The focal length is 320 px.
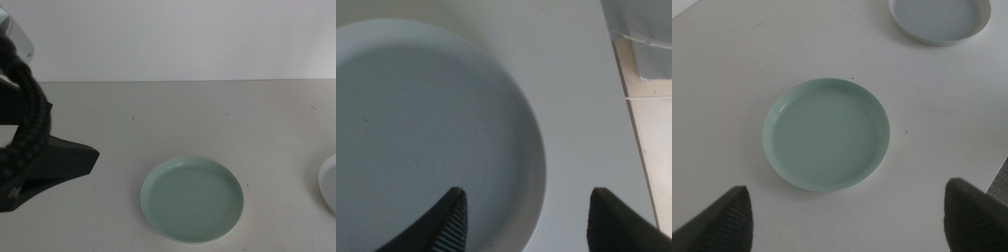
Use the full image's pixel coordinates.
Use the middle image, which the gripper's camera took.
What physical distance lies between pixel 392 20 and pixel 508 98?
0.084 m

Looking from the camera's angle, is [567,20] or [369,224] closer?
[567,20]

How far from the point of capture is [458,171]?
0.216m

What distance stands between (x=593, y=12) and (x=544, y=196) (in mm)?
124

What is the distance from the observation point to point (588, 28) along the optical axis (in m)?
0.205

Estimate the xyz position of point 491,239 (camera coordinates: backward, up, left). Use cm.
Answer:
(-21.4, -7.6, 0.9)

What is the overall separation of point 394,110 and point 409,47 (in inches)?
1.68

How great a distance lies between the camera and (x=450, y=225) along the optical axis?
0.093 meters

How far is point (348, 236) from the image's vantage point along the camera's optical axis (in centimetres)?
22.3

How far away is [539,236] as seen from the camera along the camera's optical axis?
0.223 metres

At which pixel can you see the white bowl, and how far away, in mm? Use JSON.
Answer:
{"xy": [394, 126], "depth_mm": 215}

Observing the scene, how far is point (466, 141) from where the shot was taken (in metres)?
0.214

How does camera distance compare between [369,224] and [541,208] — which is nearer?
[541,208]

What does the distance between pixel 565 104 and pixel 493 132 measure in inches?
2.03

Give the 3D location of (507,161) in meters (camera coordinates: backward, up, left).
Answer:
(-0.215, -0.024, -0.002)

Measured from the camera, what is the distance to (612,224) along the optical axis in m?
0.093

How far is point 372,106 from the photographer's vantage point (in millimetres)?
215
